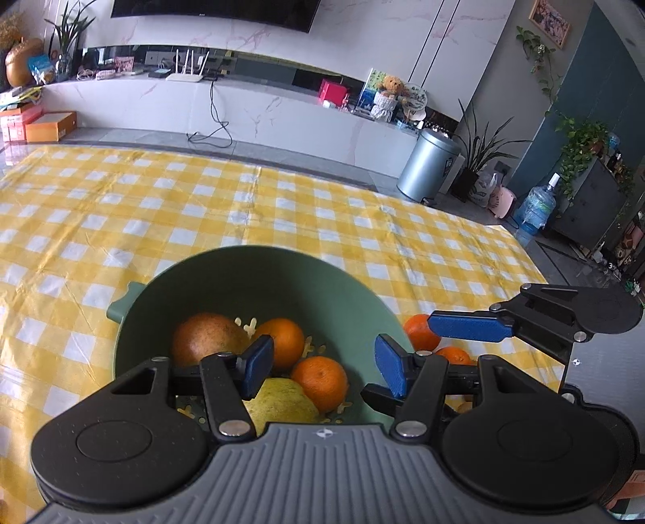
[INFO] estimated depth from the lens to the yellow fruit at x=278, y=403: 169 mm
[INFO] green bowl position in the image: x=258, y=274
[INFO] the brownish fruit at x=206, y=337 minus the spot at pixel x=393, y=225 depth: -314 mm
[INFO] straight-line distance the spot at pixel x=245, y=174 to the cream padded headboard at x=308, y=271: Not in this picture
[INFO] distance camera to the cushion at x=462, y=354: Not in view
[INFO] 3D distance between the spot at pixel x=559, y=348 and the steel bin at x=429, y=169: 1612 mm
